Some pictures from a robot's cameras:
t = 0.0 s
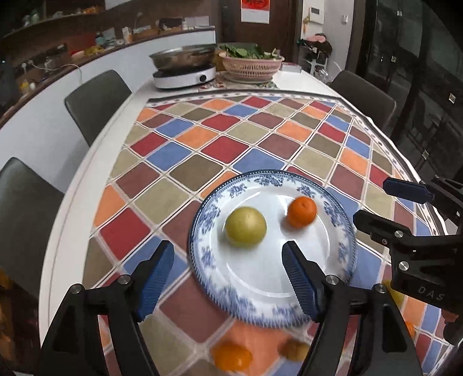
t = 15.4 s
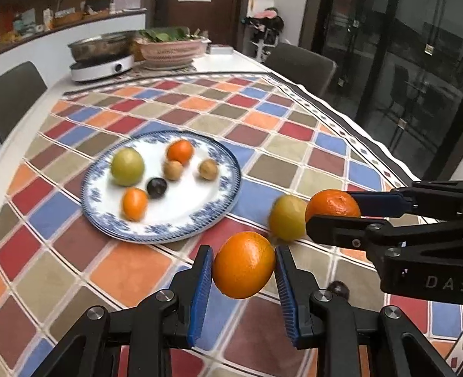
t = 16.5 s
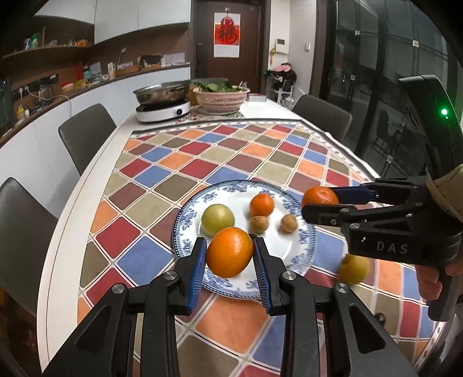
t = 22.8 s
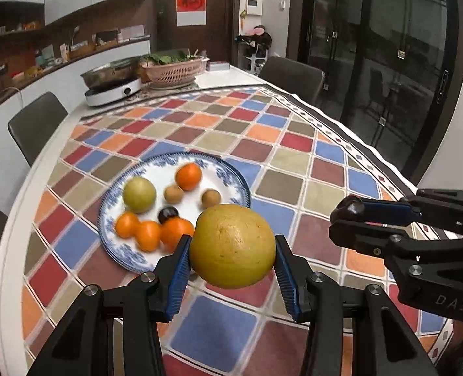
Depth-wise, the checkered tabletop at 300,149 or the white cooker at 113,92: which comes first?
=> checkered tabletop
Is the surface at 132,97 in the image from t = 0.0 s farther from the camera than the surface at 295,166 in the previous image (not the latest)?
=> Yes
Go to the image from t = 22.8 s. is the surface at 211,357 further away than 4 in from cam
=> Yes
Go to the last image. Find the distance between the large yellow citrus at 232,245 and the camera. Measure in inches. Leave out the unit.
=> 3.6
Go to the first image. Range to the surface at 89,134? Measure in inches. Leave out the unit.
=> 20.5
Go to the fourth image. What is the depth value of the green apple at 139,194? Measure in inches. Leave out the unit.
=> 9.4
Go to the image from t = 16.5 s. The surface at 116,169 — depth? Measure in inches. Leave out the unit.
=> 15.7
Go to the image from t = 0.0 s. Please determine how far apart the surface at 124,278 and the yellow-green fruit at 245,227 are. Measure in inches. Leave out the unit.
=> 5.5
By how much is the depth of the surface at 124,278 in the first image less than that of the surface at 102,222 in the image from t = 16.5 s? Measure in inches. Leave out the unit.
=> 7.9
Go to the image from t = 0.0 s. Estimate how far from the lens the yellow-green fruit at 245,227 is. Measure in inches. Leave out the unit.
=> 7.6
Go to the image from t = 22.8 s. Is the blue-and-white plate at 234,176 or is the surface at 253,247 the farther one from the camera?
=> blue-and-white plate at 234,176
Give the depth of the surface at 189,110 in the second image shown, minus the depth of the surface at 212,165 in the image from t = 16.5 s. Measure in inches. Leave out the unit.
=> 3.0
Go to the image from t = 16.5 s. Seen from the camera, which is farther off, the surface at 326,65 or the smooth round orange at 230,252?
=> surface at 326,65
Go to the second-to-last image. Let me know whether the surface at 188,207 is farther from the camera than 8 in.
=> Yes
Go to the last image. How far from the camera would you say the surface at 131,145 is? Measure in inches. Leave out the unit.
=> 15.5
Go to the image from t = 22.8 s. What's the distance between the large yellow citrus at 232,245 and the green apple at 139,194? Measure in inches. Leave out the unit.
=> 7.5
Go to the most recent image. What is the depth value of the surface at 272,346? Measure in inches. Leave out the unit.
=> 5.8
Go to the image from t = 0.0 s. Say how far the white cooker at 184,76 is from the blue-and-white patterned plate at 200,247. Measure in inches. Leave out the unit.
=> 22.3
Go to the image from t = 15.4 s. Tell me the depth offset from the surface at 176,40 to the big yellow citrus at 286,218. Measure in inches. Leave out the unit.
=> -20.7
